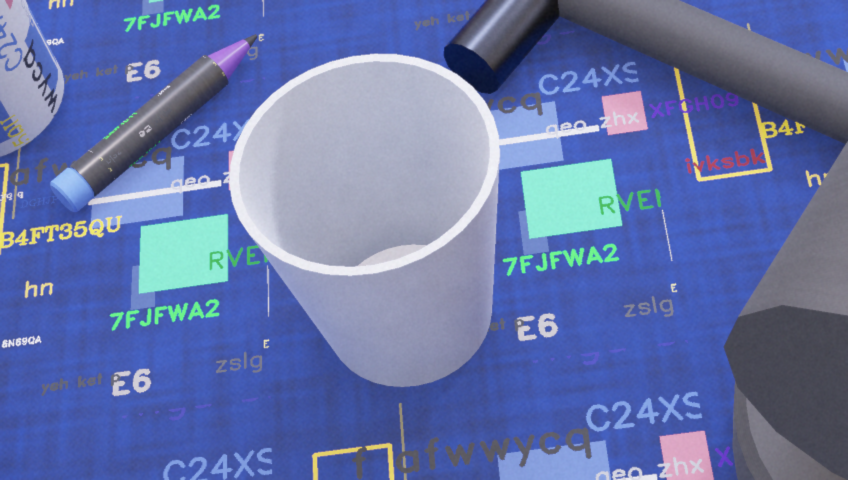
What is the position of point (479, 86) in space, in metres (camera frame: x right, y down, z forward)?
(0.022, -0.061, 0.646)

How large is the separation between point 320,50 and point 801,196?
207 millimetres

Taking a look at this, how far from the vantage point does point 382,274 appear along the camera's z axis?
496mm

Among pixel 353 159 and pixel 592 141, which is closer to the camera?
pixel 353 159

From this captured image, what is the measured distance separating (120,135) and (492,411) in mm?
192

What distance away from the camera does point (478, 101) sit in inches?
20.67

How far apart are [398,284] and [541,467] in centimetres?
9.5

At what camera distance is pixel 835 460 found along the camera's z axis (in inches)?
18.28

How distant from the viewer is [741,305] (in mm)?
578

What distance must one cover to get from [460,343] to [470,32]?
136mm

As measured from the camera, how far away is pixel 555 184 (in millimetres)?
620

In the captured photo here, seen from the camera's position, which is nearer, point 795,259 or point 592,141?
point 795,259

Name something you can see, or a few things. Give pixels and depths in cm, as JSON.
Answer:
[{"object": "cup", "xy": [376, 200], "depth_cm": 59.0}]

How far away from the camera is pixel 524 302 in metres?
0.59

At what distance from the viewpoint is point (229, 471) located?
571 millimetres

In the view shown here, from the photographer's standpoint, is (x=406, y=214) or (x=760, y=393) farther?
(x=406, y=214)

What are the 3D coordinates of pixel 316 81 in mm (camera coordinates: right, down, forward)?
(-36, -53, 543)

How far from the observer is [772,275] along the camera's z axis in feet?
1.42
